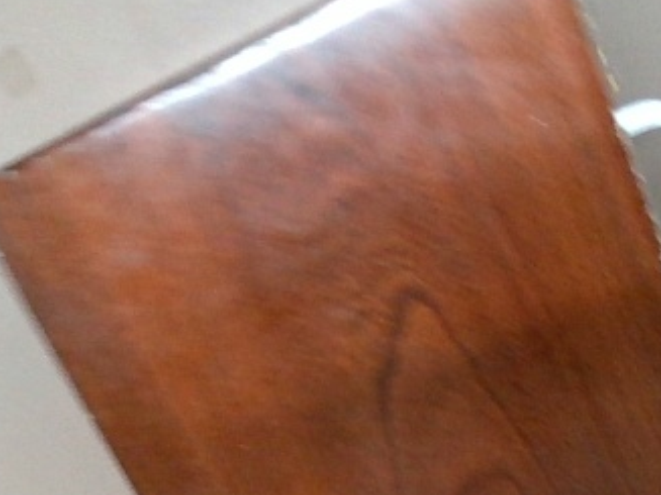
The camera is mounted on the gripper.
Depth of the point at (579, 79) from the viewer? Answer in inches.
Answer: 11.5 in.
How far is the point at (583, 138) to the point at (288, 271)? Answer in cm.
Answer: 12.7 cm.
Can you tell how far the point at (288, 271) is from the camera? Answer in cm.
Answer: 32.5 cm.
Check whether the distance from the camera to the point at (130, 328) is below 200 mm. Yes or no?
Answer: No.
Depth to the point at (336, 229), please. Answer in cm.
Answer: 31.8 cm.
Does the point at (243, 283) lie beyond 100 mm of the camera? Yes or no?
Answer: Yes.
